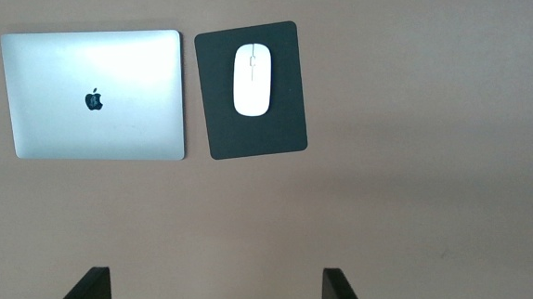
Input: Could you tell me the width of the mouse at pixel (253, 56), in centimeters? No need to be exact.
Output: ~6 centimeters
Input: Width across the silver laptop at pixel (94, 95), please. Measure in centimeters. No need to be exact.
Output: ~21 centimeters
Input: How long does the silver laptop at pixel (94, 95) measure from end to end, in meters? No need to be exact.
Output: ~0.30 meters
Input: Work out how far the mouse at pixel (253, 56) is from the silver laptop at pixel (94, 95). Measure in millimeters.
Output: ~271 millimeters
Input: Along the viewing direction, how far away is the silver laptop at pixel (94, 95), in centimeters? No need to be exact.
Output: ~60 centimeters
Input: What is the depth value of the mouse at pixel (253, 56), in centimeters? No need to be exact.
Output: ~57 centimeters
